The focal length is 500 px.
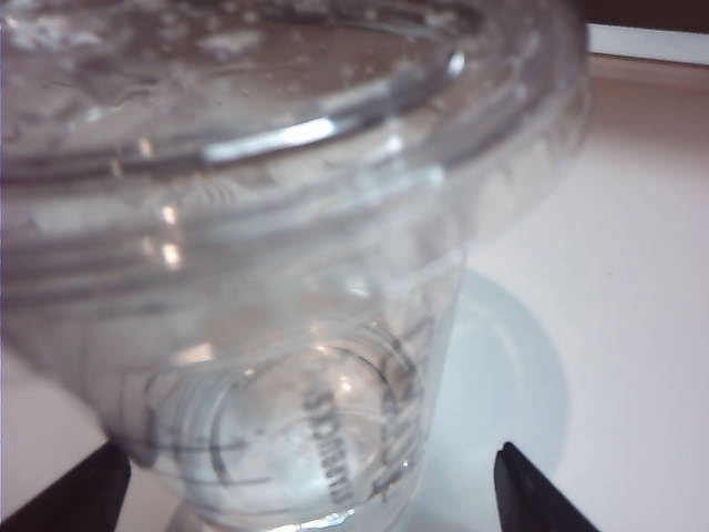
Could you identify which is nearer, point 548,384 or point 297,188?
point 548,384

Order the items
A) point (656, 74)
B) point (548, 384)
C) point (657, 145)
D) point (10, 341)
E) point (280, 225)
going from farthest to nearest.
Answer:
1. point (656, 74)
2. point (657, 145)
3. point (280, 225)
4. point (10, 341)
5. point (548, 384)

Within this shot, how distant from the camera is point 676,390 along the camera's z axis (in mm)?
140

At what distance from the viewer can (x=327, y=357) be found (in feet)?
0.513

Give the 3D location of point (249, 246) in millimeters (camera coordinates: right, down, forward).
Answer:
(-44, -7, 201)

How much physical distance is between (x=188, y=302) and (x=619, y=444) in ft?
0.467

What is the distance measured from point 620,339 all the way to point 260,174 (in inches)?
6.65

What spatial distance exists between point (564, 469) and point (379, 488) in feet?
0.152

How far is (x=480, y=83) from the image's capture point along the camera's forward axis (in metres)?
0.299

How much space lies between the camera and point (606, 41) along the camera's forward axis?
1.023 feet

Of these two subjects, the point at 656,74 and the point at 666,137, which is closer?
the point at 666,137

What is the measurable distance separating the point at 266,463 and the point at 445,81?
24.9 cm

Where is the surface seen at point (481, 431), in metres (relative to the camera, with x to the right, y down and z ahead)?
(0.032, 0.045, 0.135)

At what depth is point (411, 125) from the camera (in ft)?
0.874

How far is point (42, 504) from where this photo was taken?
0.079m

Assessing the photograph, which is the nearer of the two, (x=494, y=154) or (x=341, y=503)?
(x=341, y=503)

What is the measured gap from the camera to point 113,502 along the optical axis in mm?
97

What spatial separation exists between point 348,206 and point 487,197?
2.34 inches

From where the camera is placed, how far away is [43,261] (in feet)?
0.653

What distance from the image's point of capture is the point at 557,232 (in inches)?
7.63

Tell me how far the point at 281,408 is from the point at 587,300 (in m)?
0.104

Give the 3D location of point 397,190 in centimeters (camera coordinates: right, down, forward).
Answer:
(1.6, -3.3, 22.3)

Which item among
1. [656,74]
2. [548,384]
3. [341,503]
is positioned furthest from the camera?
[656,74]
